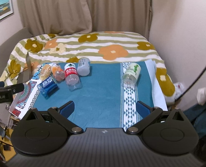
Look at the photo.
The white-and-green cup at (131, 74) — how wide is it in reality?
6.0 centimetres
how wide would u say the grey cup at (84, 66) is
5.8 centimetres
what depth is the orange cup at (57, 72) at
41.0 centimetres
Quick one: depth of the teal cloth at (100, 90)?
39.8 centimetres
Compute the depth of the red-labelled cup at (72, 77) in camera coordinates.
38.3 centimetres
